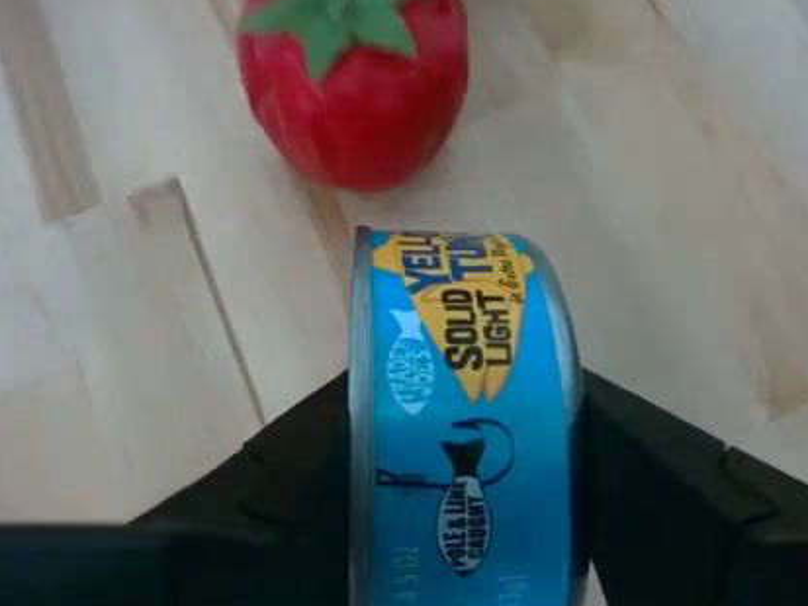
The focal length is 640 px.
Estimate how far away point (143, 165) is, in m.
0.204
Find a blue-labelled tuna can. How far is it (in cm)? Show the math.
Position in the image: (464, 391)
Opposite edges: (349, 427), (576, 427)
Span in the image = 576 - 349 = 227 px
Physical span ~ 3.1 cm
Distance from the camera = focal length * physical span / span in the image = 640 * 3.1 / 227 = 8.7 cm
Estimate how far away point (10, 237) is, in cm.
19.6
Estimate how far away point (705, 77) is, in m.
0.216
